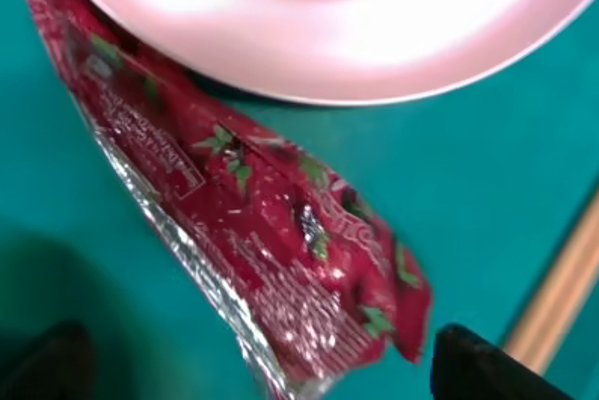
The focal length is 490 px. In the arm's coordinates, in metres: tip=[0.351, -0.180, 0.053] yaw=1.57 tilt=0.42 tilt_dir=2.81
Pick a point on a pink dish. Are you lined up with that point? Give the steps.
Pink dish: at (355, 21)
Spot straight below the gripper: (246, 300)
Gap right in the picture ~ 0.032 m
Gap up in the picture ~ 0.074 m
Picture right, in the arm's axes = (cos(yaw), sin(yaw)) = (cos(1.57), sin(1.57)) = (0.001, 1.000)
Picture up, in the arm's axes = (-sin(yaw), cos(yaw)) = (-1.000, 0.001)
Move = gap right * picture right + gap up * picture up = 0.032 * (0.001, 1.000) + 0.074 * (-1.000, 0.001) = (-0.074, 0.032) m
Target = tip + move = (0.351, -0.180) + (-0.074, 0.032) = (0.277, -0.148) m
Distance to move = sqrt((-0.074)**2 + 0.032**2) = 0.081 m
Lined up (within 0.02 m)? 0.081 >= 0.02, so no
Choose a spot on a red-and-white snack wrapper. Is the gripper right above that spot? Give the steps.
Red-and-white snack wrapper: at (251, 254)
Spot straight below the gripper: (246, 300)
Gap right in the picture ~ 0.001 m
Gap up in the picture ~ 0.012 m
Picture right, in the arm's axes = (cos(yaw), sin(yaw)) = (cos(1.57), sin(1.57)) = (0.001, 1.000)
Picture up, in the arm's axes = (-sin(yaw), cos(yaw)) = (-1.000, 0.001)
Move = gap right * picture right + gap up * picture up = 0.001 * (0.001, 1.000) + 0.012 * (-1.000, 0.001) = (-0.012, 0.001) m
Target = tip + move = (0.351, -0.180) + (-0.012, 0.001) = (0.339, -0.179) m
Distance to move = sqrt((-0.012)**2 + 0.001**2) = 0.012 m
Lined up (within 0.02 m)? 0.012 < 0.02, so yes
